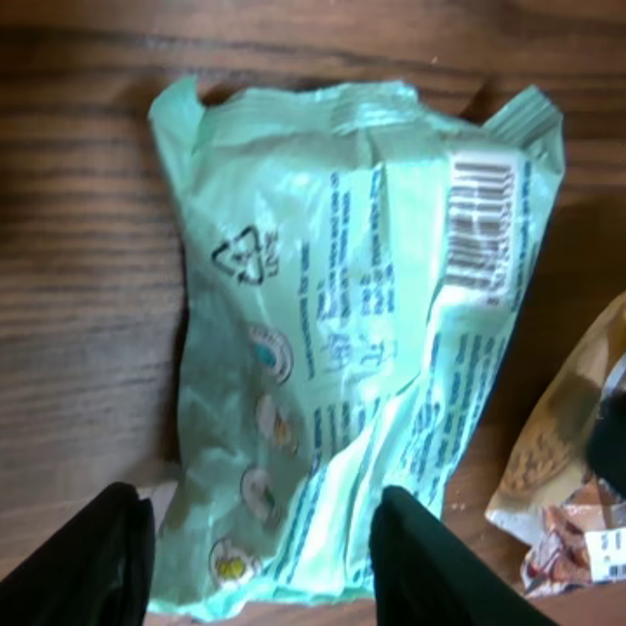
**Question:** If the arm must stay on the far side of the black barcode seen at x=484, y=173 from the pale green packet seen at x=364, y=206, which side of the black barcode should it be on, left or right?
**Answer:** Right.

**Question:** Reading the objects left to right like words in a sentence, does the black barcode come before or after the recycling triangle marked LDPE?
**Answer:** After.

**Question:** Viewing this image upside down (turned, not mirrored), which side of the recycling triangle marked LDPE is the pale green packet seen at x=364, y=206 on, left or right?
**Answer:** Left.

